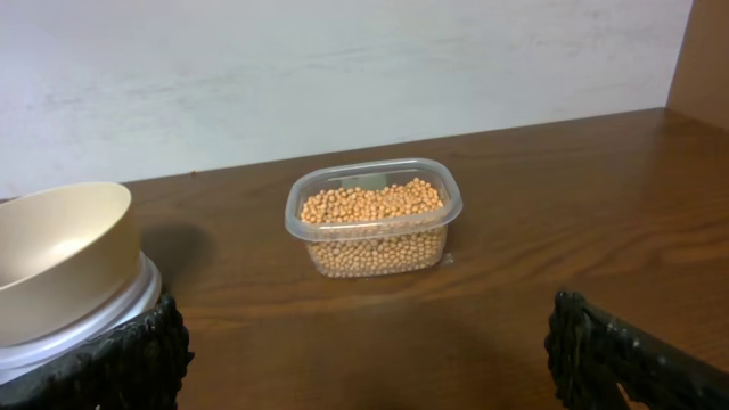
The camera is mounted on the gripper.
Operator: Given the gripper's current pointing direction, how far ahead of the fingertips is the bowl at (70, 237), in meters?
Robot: 0.251 meters
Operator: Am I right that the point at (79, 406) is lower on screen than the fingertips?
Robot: yes
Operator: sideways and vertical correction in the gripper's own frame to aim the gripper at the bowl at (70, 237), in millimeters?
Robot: 299 millimeters left, 116 millimeters down
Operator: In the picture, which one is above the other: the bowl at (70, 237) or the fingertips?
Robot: the bowl at (70, 237)
